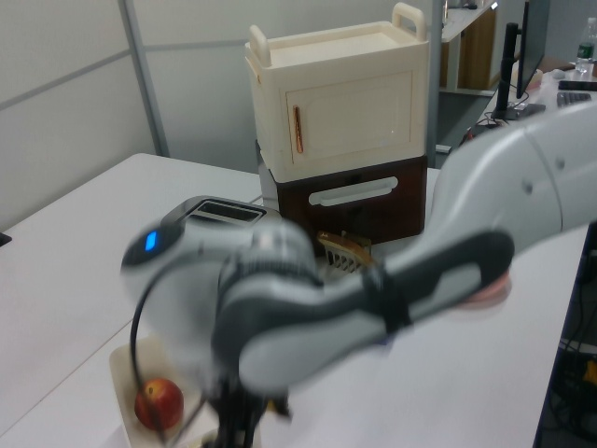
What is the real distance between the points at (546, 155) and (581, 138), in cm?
3.1
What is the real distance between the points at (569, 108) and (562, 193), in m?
0.081
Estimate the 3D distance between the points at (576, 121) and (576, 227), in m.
0.090
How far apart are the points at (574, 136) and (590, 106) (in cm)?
4.0
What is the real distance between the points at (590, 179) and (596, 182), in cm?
0.6
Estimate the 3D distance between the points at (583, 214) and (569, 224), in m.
0.014
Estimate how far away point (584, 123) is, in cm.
47.0
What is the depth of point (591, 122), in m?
0.469
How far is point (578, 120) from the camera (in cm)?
47.3
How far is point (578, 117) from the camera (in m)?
0.476
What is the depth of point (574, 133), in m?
0.467
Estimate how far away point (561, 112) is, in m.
0.489
